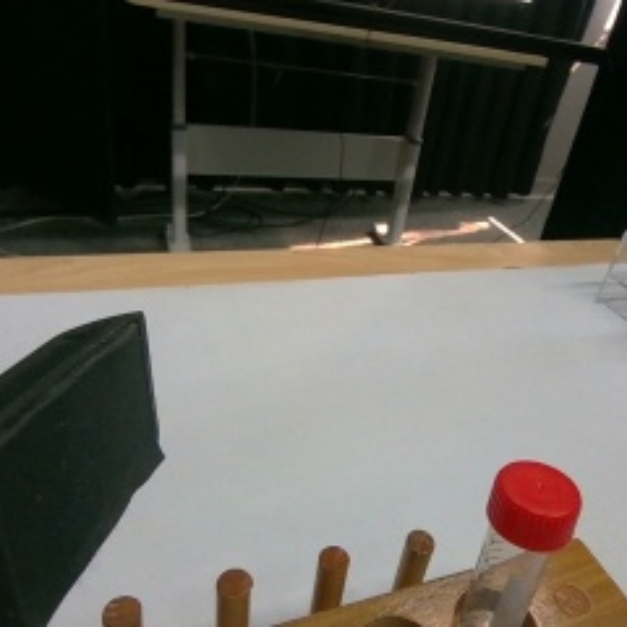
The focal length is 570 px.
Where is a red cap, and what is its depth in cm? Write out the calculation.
Location: (534, 505)
Edge pixels: (493, 495), (576, 518)
Span in pixels = √((576 − 493)² + (518 − 495)²) = 86 px
Real span ≈ 1.9 cm
Depth = focal length × real span / span in pixels = 570 × 1.9 / 86 = 12.6 cm
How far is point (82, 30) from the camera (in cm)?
135.2
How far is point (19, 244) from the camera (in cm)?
166.1
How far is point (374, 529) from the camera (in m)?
0.278
